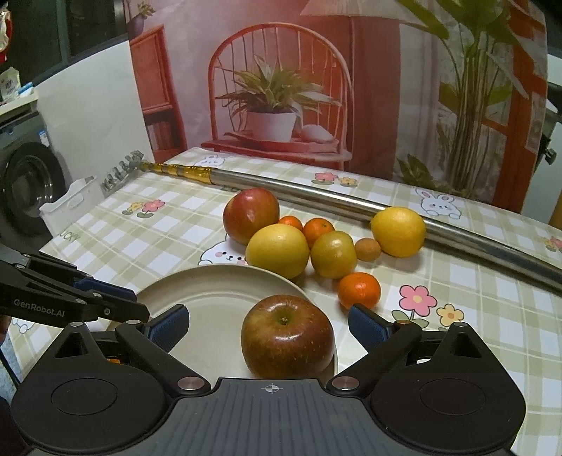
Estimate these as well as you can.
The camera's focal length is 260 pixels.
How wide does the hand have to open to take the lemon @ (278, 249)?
around 0.057 m
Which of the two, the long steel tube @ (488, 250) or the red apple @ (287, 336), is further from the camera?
the long steel tube
